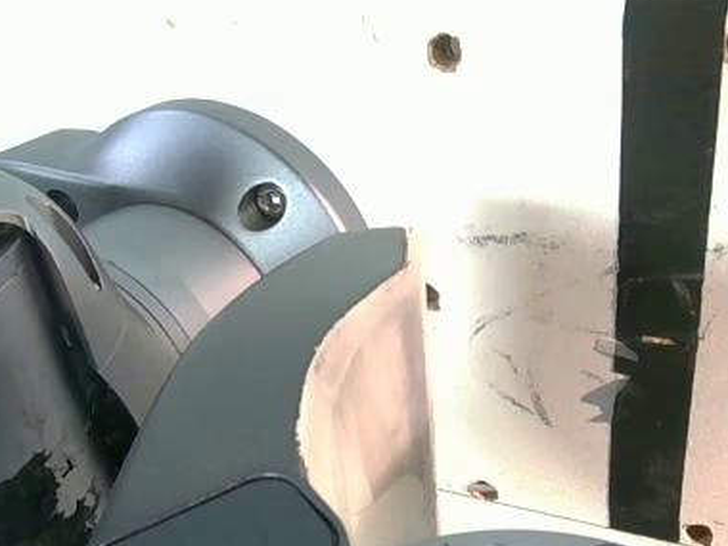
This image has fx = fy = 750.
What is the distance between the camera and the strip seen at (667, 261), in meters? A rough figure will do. 0.18 m
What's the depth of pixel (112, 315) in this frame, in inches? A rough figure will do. 6 in
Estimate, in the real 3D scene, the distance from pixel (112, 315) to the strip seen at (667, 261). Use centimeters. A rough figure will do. 13 cm
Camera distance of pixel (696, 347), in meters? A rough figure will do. 0.18 m
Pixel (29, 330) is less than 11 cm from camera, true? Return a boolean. false
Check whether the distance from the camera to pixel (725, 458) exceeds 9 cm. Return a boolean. true
